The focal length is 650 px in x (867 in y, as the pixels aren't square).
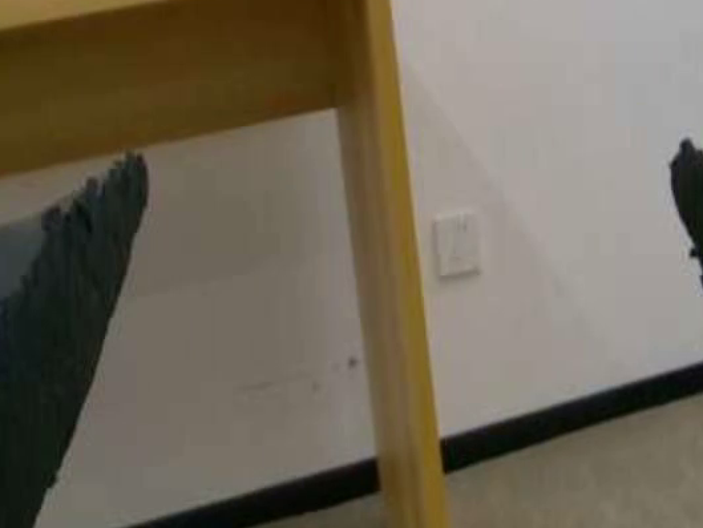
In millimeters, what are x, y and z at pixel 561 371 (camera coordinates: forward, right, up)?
(1315, 424, -160)

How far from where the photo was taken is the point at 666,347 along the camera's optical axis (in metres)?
1.337

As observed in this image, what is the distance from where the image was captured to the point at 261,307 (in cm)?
123.5

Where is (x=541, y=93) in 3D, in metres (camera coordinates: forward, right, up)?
(1.231, 0.370, 0.248)

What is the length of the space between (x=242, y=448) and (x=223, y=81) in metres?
0.527

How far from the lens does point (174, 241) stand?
47.18 inches

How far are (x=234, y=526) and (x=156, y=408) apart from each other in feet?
0.728

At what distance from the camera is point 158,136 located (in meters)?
1.055

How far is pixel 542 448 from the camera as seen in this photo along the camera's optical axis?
1297 mm

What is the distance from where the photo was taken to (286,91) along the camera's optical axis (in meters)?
1.072

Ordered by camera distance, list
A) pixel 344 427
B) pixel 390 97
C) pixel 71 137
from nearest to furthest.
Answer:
1. pixel 390 97
2. pixel 71 137
3. pixel 344 427

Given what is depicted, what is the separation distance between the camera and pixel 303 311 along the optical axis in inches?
49.08

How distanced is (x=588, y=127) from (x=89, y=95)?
0.914 m

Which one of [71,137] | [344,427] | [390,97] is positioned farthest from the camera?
[344,427]

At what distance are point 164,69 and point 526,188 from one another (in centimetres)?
69.3

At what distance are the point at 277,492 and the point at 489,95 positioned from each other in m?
0.697

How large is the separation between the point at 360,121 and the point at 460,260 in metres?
0.492

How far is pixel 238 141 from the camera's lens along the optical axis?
119.1 cm

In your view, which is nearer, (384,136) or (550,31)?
(384,136)

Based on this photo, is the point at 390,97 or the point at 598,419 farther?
the point at 598,419

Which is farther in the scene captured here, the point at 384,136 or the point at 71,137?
the point at 71,137

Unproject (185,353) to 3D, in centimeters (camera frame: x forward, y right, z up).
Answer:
(122.5, -30.7, -12.2)

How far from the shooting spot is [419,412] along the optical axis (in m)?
0.785
